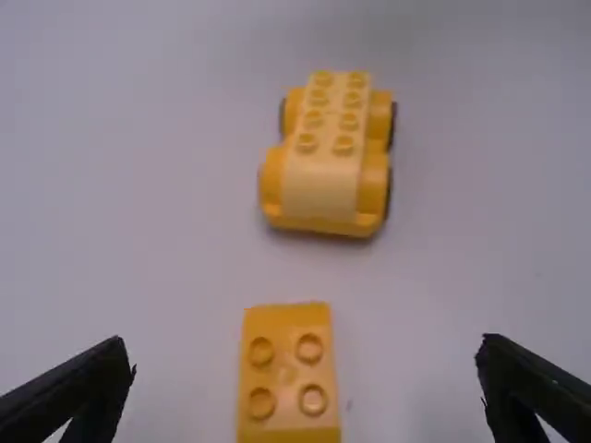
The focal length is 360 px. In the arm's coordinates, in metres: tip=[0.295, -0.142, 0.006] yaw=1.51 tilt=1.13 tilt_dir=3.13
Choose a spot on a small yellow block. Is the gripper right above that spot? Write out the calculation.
Small yellow block: pixel (287, 374)
Where the gripper would land: (314, 383)
Offset right in the image ≈ -0.008 m
Offset up in the image ≈ 0.003 m
Image right, in the arm's axes = (cos(yaw), sin(yaw)) = (cos(1.51), sin(1.51)) = (0.061, 0.998)
Image up, in the arm's axes = (-sin(yaw), cos(yaw)) = (-0.998, 0.061)
Move = offset right × image right + offset up × image up = -0.008 × (0.061, 0.998) + 0.003 × (-0.998, 0.061) = (-0.003, -0.008) m
Goal = tip + move = (0.295, -0.142) + (-0.003, -0.008) = (0.292, -0.150) m
Length of the move = √((-0.003)² + (-0.008)²) = 0.009 m
Lined up (within 0.02 m)? 0.009 < 0.02, so yes
